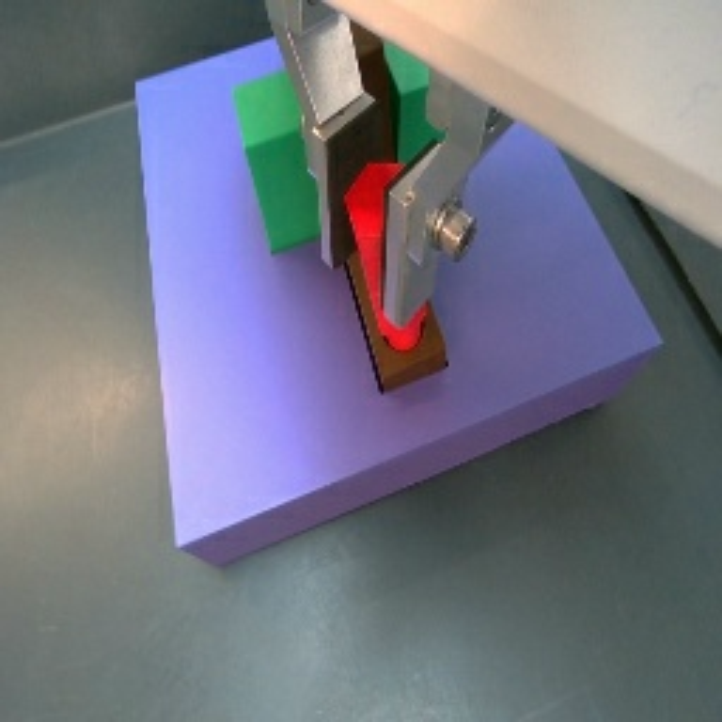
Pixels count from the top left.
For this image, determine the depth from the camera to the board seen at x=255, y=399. 20.4 cm
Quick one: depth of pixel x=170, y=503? 24.2 cm
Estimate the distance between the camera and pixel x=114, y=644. 22.0 cm
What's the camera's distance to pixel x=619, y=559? 22.3 cm
